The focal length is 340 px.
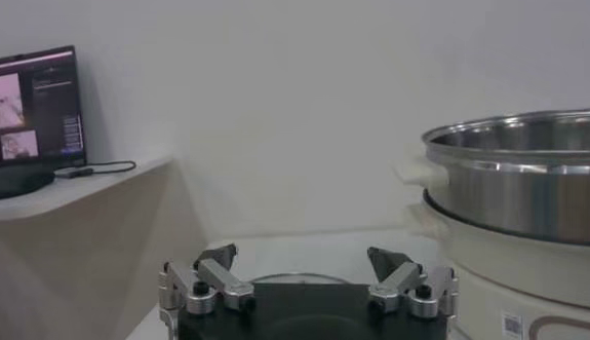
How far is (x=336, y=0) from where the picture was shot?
2.098 feet

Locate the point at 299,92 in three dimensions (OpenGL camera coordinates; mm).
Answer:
(8, 155, -680)

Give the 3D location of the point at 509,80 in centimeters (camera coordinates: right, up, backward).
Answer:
(38.5, 16.0, -60.7)

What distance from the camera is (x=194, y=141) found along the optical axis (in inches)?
29.02

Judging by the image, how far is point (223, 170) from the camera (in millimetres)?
737

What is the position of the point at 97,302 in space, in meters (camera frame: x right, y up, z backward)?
(-0.515, -0.345, -0.866)

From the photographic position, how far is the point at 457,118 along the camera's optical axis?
2.082ft

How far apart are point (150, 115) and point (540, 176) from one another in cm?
71.7

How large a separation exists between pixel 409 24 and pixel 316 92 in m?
0.21

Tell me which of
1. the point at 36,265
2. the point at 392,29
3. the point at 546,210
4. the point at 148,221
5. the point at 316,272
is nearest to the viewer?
the point at 546,210

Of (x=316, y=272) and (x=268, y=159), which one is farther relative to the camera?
(x=268, y=159)

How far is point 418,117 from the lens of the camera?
64.7 centimetres

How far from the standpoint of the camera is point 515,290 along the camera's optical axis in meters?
0.30

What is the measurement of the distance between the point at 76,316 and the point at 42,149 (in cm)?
46.3

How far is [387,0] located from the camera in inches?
24.54

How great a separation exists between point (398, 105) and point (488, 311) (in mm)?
416

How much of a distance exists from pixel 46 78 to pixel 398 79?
0.75 metres

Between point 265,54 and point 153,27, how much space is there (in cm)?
25.5

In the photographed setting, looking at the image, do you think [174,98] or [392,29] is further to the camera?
[174,98]

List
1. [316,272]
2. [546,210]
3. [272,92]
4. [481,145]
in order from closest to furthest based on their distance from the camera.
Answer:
[546,210]
[481,145]
[316,272]
[272,92]

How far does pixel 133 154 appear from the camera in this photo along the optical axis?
30.24 inches

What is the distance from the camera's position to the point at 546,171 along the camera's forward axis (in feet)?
0.83

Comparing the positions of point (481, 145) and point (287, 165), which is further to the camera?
point (287, 165)
